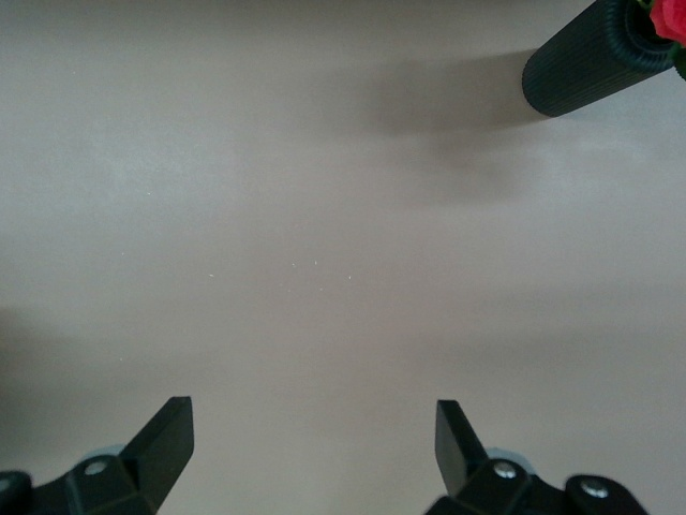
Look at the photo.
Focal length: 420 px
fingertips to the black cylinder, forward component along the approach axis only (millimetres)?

259 mm

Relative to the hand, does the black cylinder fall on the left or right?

right

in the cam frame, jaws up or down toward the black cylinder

up

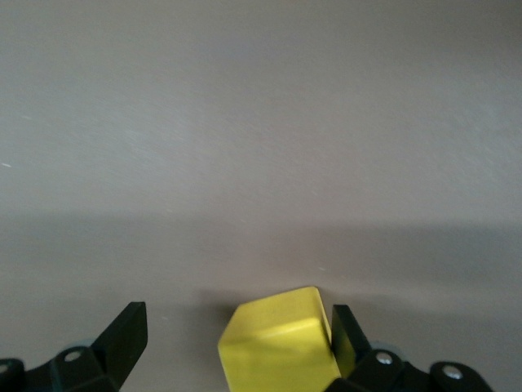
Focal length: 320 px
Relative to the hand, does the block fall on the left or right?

right

